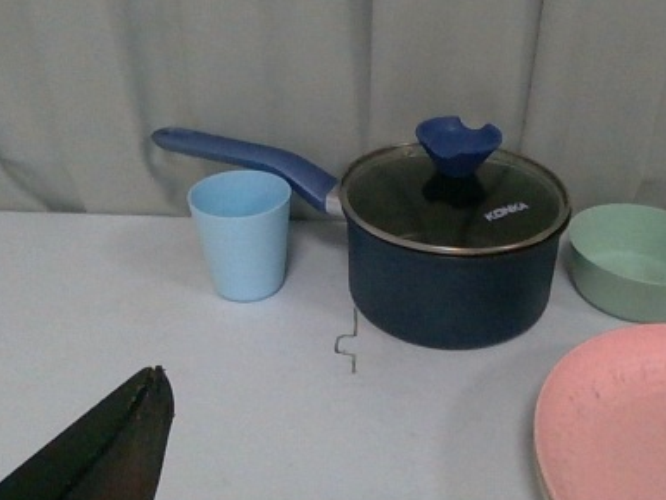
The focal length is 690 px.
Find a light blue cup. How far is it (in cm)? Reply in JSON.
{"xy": [256, 275], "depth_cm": 52.9}
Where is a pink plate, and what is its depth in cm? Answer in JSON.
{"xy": [639, 469], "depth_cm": 39.7}
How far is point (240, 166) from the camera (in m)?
0.59
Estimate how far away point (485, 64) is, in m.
0.55
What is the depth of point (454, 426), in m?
0.43
